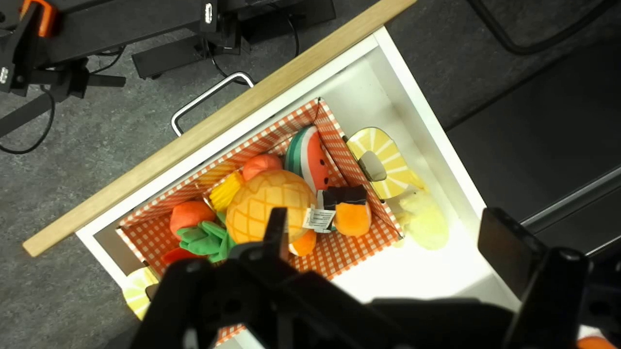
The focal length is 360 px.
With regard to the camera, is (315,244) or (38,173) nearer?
(315,244)

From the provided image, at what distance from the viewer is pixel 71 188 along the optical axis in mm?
1238

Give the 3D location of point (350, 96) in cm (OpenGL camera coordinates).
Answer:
(4.8, 10.0, -45.1)

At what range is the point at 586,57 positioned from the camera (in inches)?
39.49

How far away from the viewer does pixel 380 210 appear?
39.0 centimetres

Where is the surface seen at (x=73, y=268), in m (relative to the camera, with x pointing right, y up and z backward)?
(-0.878, -0.345, -1.309)

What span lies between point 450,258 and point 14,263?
1.529 metres

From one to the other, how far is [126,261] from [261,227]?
0.177m

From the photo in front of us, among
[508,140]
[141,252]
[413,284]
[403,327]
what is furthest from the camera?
[508,140]

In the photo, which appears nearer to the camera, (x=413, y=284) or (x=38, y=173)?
(x=413, y=284)

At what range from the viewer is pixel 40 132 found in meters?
1.193

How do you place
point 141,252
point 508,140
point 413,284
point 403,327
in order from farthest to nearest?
point 508,140 > point 413,284 > point 141,252 > point 403,327

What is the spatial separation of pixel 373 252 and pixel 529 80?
0.915 metres

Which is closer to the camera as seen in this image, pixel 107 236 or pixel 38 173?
pixel 107 236

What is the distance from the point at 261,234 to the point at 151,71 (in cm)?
88.9

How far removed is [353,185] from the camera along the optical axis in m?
0.436

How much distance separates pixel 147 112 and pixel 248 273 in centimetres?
120.3

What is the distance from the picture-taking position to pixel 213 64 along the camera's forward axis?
1.127 m

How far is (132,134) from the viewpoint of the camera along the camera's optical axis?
1188 millimetres

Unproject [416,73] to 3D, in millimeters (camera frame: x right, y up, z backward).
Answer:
(331, 322, -1132)

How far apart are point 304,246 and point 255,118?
165mm

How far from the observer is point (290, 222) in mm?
359

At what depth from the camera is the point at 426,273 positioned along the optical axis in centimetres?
50.8
